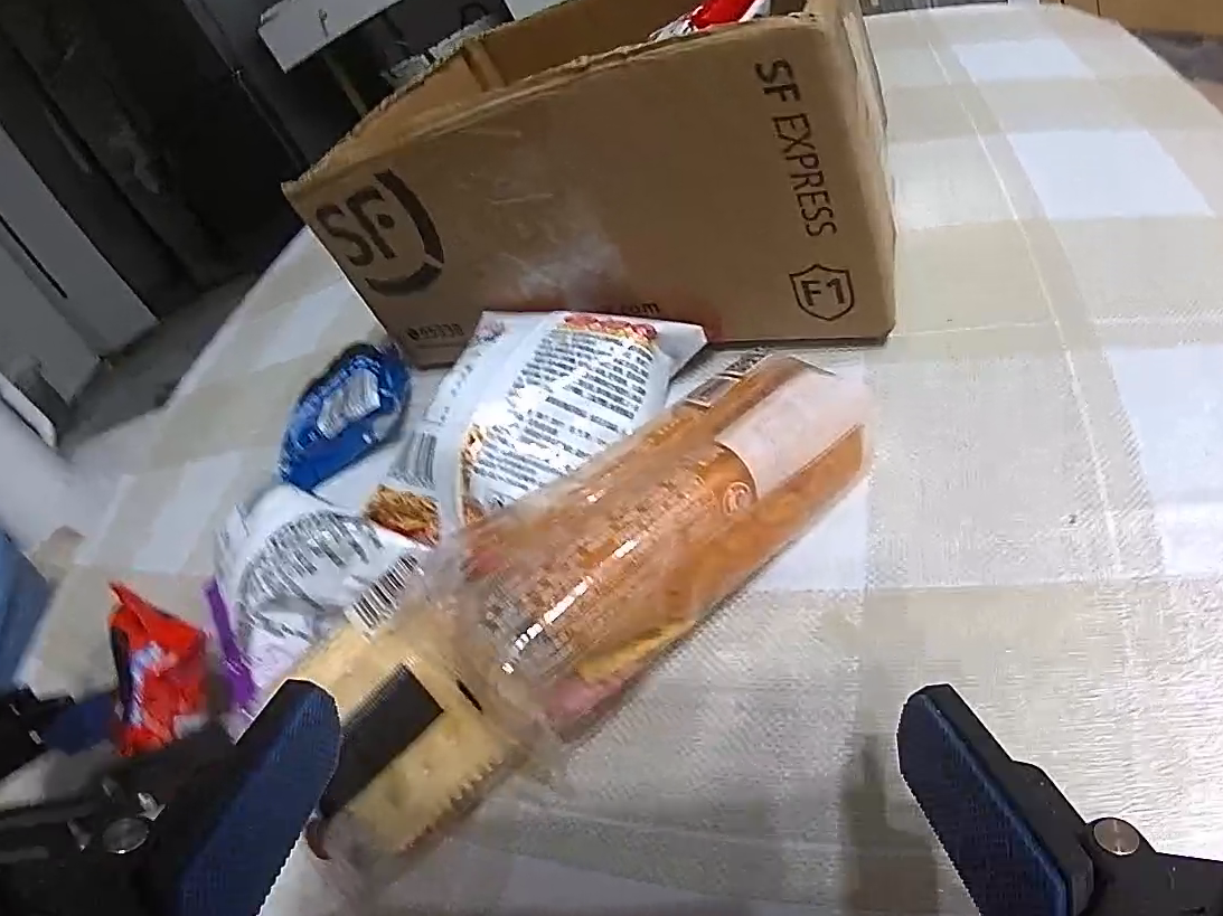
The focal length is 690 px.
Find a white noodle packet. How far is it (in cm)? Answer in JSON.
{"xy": [544, 389], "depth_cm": 18.3}
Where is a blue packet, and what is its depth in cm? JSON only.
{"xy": [351, 409], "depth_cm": 24.8}
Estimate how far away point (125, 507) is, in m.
0.371
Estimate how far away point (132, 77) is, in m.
1.491
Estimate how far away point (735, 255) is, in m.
0.186
